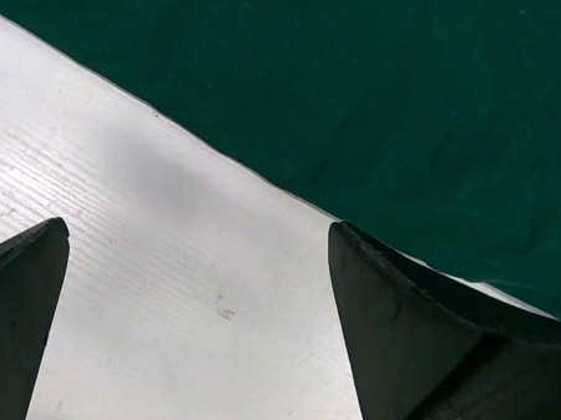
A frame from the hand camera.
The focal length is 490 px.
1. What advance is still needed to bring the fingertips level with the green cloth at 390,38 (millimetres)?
156 mm
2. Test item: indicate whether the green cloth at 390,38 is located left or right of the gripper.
right
